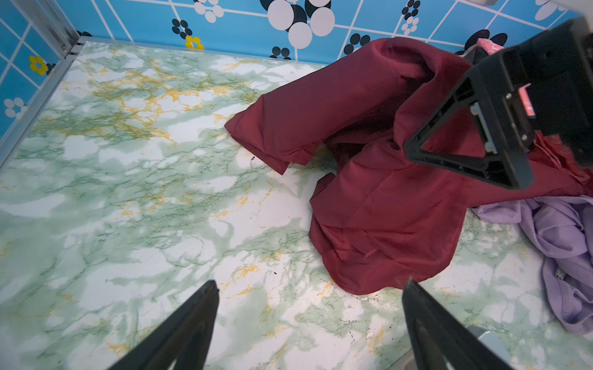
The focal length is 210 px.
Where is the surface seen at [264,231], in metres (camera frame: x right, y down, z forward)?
(-0.061, 0.078, 0.300)

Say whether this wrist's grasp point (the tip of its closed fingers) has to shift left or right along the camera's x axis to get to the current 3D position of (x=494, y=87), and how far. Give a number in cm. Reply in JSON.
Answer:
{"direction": "right", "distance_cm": 10.0}

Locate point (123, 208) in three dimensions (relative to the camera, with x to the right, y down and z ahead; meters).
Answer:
(-0.249, 0.045, 0.280)

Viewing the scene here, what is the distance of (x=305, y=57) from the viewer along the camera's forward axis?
1.705 feet

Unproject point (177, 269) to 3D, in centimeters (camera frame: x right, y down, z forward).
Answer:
(-16.3, 11.2, 26.0)

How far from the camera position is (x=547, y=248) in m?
0.342

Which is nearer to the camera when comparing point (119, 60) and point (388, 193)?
point (388, 193)

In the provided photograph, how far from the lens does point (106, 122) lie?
0.332m

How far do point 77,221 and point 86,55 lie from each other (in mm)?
313

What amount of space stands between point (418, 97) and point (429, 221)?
130mm

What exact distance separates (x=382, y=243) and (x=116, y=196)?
0.358m

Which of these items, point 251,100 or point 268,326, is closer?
point 268,326

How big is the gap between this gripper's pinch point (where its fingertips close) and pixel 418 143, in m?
0.130

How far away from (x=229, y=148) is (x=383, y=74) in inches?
10.42

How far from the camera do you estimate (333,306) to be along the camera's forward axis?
27.2 centimetres

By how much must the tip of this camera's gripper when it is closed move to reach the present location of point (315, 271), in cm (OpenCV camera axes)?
(1.3, 7.6, 19.4)

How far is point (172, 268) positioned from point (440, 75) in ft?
1.113

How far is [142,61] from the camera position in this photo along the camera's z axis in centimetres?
40.3

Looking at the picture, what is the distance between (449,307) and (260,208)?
30.5 centimetres

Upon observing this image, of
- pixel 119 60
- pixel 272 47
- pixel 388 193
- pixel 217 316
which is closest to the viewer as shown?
pixel 388 193

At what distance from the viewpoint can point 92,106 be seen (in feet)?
1.117

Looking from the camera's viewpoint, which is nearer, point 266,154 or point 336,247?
point 336,247

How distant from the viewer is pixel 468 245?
13.72 inches

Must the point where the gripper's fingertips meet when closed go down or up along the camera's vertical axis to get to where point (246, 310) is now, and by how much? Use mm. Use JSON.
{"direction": "down", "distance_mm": 106}

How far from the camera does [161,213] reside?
0.938 ft

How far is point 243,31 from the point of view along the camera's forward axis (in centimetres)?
45.7

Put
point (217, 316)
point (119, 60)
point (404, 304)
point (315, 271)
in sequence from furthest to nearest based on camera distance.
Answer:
point (119, 60) > point (315, 271) > point (217, 316) > point (404, 304)
